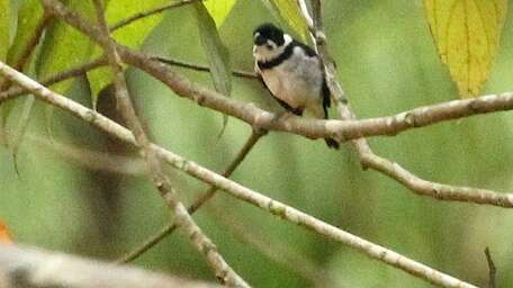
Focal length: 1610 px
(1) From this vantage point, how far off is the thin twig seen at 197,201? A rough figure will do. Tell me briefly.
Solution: About 41 inches.
